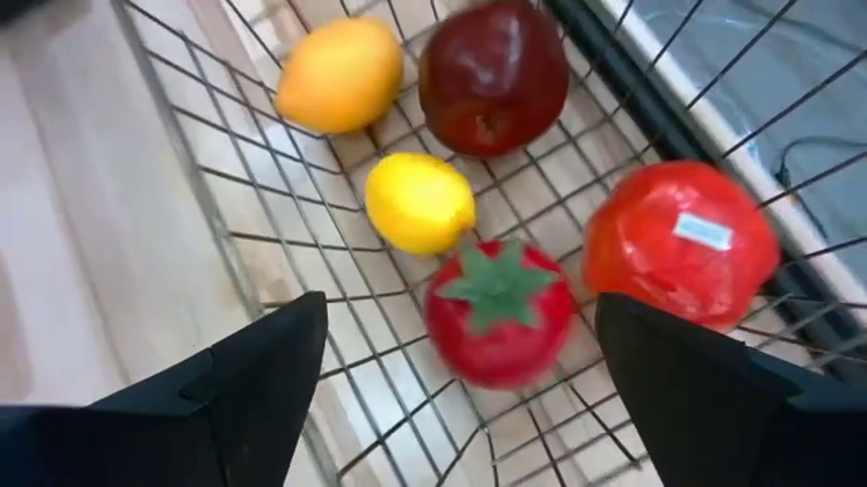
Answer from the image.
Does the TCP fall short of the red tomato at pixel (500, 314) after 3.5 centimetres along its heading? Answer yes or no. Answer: yes
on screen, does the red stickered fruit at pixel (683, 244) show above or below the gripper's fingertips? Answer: In the photo, the red stickered fruit at pixel (683, 244) is above the gripper's fingertips.
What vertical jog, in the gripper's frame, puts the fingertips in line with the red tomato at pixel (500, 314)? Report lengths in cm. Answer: The up/down move of the end effector in its own frame that lines it up with the red tomato at pixel (500, 314) is 4.0 centimetres down.
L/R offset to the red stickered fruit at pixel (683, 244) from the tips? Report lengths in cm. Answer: I need to move sideways to line up with the red stickered fruit at pixel (683, 244), and the move is 9.2 centimetres to the right.
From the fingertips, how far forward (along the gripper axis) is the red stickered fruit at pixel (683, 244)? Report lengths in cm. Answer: The remaining forward travel before the fingers are even with the red stickered fruit at pixel (683, 244) is 7.2 centimetres.
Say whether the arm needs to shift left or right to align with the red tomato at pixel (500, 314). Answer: The red tomato at pixel (500, 314) is positioned to the gripper's right.
